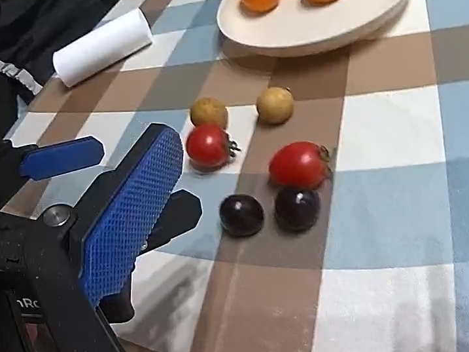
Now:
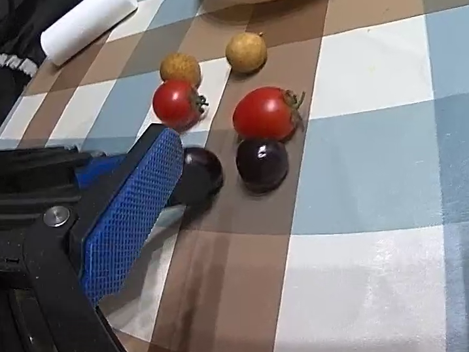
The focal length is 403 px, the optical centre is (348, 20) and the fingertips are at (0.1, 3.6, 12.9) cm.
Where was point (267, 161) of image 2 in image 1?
[303, 206]
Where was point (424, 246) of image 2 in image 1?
[438, 280]
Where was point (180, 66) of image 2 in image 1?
[211, 112]
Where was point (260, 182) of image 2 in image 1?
[296, 224]
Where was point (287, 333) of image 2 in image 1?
[320, 350]
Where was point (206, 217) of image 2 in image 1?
[242, 252]
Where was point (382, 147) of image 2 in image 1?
[402, 199]
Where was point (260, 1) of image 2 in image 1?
[283, 56]
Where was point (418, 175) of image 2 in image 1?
[434, 223]
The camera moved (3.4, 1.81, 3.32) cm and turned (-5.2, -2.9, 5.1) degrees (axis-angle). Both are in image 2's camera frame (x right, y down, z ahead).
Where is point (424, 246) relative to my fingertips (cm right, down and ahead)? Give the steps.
In image 1: (438, 280)
Lens distortion: too large to triangulate
Depth by eye ≈ 14.6 cm
Right of the camera ≈ 3.2 cm
Down from the camera ≈ 9.3 cm
From the fingertips = (right, down, depth) - fingertips = (3.2, 9.3, 14.6) - (0.1, 3.6, 12.9) = (3.1, 5.7, 1.7) cm
Between the fingers? no
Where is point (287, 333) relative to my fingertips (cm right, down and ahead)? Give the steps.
In image 1: (320, 350)
Lens distortion: too large to triangulate
Depth by eye ≈ 13.0 cm
Right of the camera ≈ -2.6 cm
Down from the camera ≈ 13.1 cm
From the fingertips = (right, down, depth) - fingertips = (-2.6, 13.1, 13.0) - (0.1, 3.6, 12.9) = (-2.7, 9.5, 0.1) cm
Between the fingers? no
